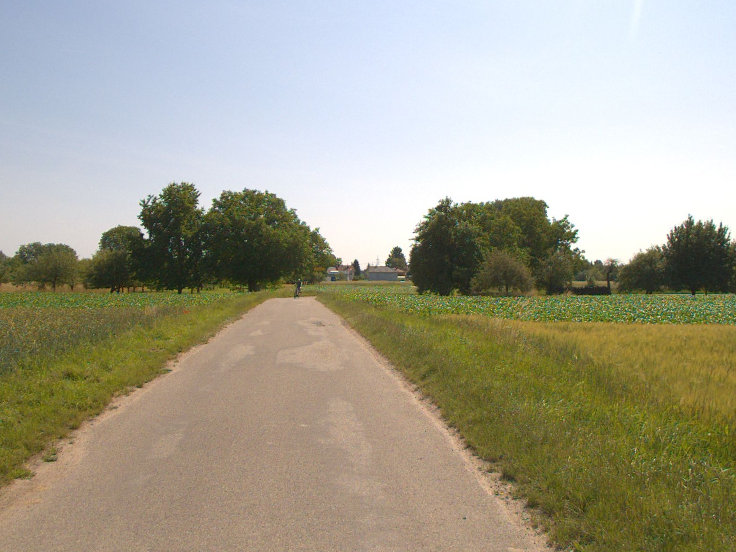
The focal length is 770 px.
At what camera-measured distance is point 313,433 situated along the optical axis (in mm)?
7471

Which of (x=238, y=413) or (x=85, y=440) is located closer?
(x=85, y=440)

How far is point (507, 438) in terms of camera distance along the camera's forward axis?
679 centimetres

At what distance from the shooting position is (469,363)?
35.9 feet

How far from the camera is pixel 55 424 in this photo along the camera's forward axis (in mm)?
7664

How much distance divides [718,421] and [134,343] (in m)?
11.9

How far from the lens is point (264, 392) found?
997cm

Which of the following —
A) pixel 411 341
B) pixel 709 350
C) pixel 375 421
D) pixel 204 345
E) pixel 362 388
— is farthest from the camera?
pixel 204 345

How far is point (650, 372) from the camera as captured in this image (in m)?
10.0

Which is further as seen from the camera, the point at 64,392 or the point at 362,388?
the point at 362,388

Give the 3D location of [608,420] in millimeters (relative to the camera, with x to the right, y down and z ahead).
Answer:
(2133, 1223, 6905)

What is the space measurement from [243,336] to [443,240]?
6212 centimetres

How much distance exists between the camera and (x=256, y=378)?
442 inches

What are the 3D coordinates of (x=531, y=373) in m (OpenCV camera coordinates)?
(2.10, 1.20, 9.94)

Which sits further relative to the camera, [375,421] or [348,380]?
[348,380]

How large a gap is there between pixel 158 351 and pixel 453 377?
265 inches

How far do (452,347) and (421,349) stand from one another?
1.72ft

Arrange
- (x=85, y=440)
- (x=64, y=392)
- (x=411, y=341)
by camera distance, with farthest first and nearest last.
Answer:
1. (x=411, y=341)
2. (x=64, y=392)
3. (x=85, y=440)

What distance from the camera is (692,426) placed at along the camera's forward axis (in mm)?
6291

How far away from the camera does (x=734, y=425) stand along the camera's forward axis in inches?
250

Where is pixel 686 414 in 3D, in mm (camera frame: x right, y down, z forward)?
(2832, 1176, 6944)

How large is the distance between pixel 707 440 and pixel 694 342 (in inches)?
406

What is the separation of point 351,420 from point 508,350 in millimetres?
4621
